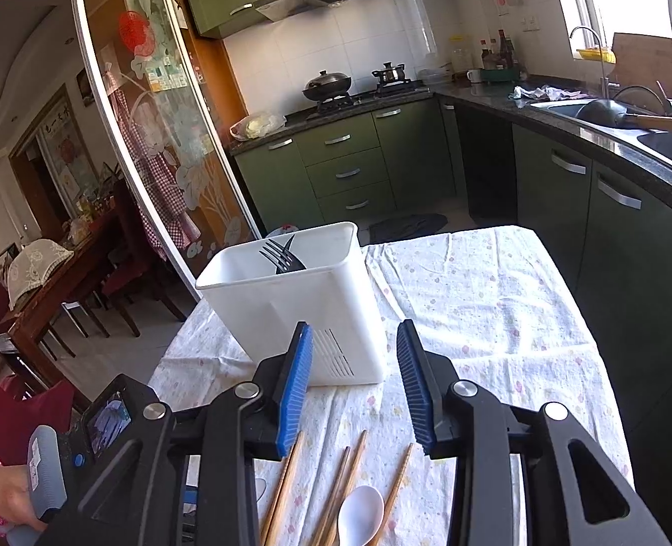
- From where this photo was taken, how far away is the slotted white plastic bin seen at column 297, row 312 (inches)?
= 9.8
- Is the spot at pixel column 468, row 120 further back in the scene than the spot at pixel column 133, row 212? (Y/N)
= N
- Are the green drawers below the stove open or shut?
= The green drawers below the stove are shut.
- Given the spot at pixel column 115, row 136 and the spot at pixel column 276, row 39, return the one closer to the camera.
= spot at pixel column 115, row 136
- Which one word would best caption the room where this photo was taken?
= Kitchen
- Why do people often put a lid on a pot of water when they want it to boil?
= A lid keeps the heat in, so the water boils faster.
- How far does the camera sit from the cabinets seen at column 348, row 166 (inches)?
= 70.8
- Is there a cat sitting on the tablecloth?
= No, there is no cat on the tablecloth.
